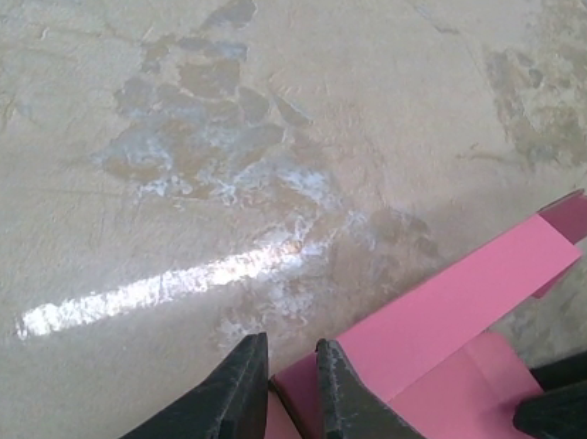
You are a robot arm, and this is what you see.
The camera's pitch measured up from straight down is 30°.
